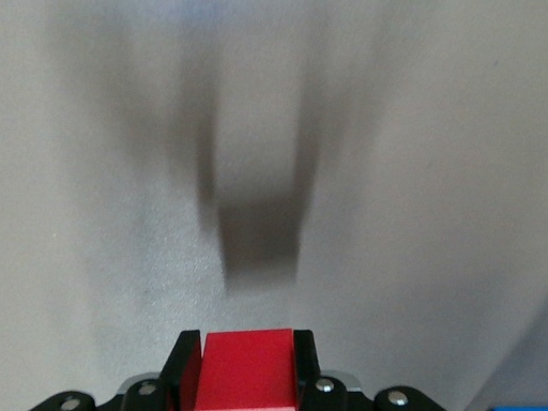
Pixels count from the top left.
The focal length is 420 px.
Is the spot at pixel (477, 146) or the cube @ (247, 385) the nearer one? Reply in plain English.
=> The cube @ (247, 385) sits closer.
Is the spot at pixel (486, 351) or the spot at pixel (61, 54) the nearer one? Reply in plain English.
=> The spot at pixel (61, 54) sits closer.
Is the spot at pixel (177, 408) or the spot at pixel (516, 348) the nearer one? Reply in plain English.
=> The spot at pixel (177, 408) sits closer.
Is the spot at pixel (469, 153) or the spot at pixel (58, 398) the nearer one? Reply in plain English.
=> The spot at pixel (58, 398) sits closer.
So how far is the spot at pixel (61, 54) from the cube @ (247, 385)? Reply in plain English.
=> Roughly 13.8 centimetres in a straight line.
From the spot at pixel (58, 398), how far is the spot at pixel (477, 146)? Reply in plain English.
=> The distance is about 18.9 centimetres.
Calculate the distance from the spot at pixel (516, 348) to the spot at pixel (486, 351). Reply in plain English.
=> Looks like 2.0 centimetres.
